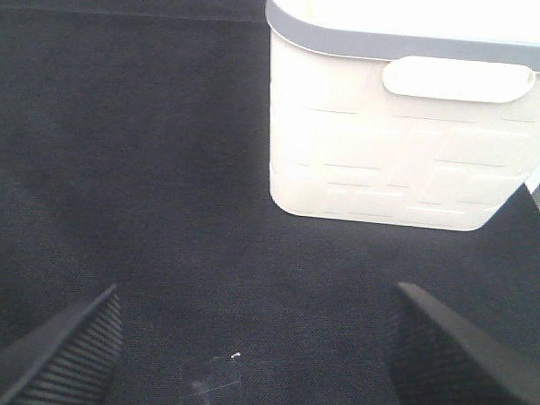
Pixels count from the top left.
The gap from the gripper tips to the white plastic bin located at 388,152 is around 26.9 centimeters.
